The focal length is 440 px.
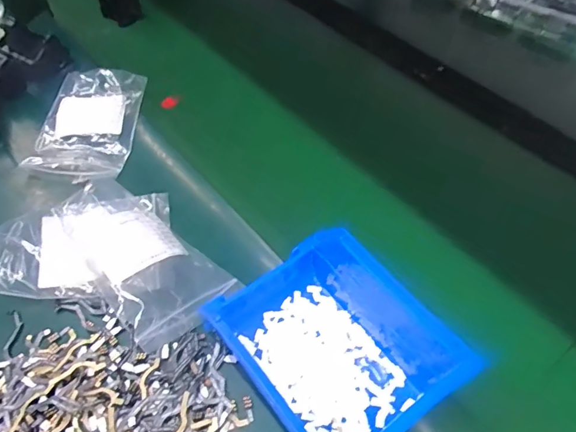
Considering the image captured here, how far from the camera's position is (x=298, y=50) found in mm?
827

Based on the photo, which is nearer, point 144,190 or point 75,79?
point 144,190

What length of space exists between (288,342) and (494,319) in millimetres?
175

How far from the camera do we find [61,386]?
0.955ft

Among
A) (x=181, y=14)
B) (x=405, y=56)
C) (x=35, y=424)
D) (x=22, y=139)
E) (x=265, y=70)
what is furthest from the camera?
(x=265, y=70)

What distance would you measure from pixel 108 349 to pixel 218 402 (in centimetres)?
9.3

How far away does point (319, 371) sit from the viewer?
305 mm

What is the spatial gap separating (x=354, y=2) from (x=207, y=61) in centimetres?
55.6

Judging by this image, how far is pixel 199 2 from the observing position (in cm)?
68.8

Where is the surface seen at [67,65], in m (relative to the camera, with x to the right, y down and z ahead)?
(-0.258, -0.175, 0.517)

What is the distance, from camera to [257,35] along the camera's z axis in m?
0.78

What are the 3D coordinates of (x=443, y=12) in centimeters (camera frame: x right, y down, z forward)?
(23.3, -30.4, 70.1)

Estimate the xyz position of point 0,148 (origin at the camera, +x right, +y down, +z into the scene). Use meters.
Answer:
(-0.296, -0.069, 0.447)

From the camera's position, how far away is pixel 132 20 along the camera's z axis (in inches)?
24.07

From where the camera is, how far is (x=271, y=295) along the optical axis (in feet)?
1.07

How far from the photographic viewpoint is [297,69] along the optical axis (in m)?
0.84

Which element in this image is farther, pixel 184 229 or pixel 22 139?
pixel 22 139

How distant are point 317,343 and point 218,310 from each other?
0.250 ft

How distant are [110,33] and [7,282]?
15.63 inches

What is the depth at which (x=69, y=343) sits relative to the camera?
31.7cm

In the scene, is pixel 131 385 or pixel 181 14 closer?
pixel 131 385

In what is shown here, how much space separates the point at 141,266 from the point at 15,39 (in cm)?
41.0

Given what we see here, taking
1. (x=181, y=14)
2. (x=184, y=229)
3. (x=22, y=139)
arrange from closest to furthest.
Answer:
(x=184, y=229), (x=22, y=139), (x=181, y=14)
